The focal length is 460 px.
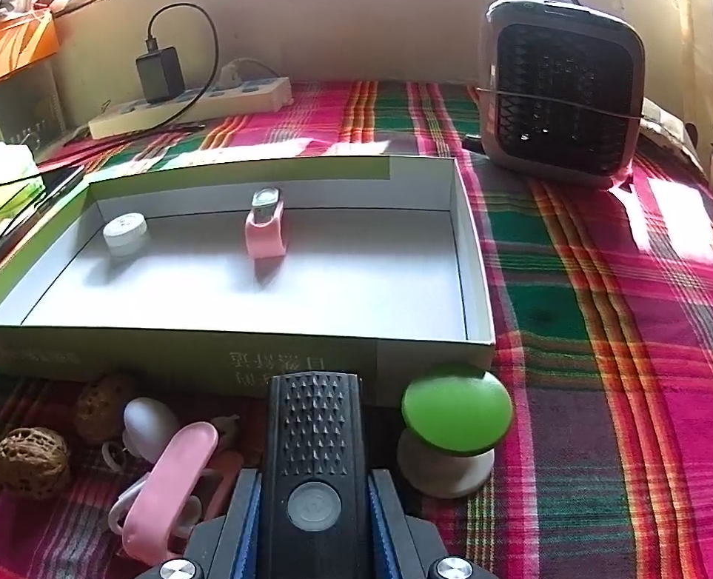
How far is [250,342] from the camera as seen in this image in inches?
5.77

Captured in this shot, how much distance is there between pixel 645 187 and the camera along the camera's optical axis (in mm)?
325

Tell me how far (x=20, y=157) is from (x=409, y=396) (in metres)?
0.47

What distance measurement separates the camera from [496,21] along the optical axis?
26.3 cm

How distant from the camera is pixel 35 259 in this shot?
22.4 centimetres

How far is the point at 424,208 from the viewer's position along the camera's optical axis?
269mm

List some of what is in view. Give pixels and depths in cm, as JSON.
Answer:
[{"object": "plaid cloth", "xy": [683, 428], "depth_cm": 14.8}, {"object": "small heater", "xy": [565, 87], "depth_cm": 26.4}, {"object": "pink case", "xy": [169, 494], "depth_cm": 11.3}, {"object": "green-capped mushroom lamp", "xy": [454, 420], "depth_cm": 12.4}]

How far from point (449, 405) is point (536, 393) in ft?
0.19

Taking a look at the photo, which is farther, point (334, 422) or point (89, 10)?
point (89, 10)

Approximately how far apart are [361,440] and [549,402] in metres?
0.09

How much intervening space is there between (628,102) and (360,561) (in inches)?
12.27

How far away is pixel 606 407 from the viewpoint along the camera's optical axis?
0.522ft

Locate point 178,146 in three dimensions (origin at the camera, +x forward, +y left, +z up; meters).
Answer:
(0.408, 0.168, 0.145)

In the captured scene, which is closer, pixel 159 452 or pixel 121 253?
pixel 159 452

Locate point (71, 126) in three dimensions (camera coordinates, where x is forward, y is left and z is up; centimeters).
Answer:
(59.6, 44.0, 28.3)

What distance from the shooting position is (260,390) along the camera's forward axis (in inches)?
6.42

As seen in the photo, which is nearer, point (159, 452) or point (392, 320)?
point (159, 452)

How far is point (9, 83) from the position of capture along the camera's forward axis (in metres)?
0.44
